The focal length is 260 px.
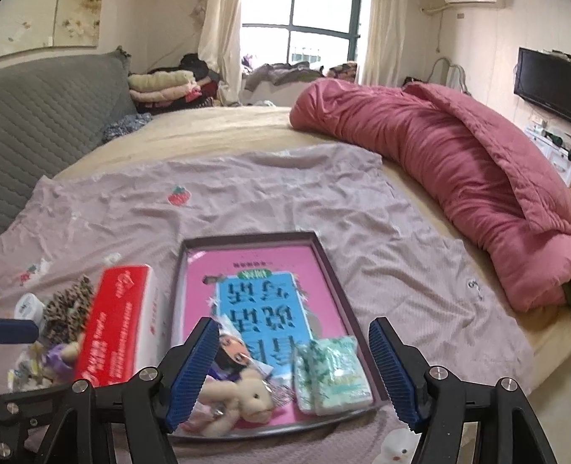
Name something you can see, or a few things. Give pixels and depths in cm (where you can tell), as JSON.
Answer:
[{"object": "red tissue pack", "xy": [116, 323], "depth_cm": 20.7}, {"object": "cartoon-face pouch", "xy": [228, 353], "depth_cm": 24.6}, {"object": "rolled pink quilt", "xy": [460, 166], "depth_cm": 50.9}, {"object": "leopard-print scrunchie", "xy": [67, 305]}, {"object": "shallow box tray", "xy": [250, 237], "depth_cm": 42.9}, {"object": "grey headboard", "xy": [27, 112]}]

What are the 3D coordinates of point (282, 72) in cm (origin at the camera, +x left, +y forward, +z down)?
(4.6, 254.2, -180.5)

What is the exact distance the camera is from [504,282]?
1.174 ft

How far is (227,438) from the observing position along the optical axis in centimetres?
18.1

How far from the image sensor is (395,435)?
0.20 meters

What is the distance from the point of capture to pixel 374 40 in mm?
2262

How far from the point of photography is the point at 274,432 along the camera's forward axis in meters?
0.19

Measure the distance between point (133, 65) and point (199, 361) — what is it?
271.3cm

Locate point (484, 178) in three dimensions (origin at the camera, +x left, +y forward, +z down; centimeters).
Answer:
(-44.6, 45.2, -13.2)

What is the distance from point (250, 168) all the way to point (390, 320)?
1.821ft

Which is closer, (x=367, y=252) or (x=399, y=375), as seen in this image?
(x=399, y=375)

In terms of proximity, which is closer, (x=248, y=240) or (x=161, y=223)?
(x=248, y=240)

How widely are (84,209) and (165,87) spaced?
4.988 ft

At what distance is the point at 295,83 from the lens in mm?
2643

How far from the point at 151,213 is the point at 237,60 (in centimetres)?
243.9

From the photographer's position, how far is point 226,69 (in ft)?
7.28

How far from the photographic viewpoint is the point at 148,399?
0.06 metres

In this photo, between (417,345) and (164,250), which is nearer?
(417,345)
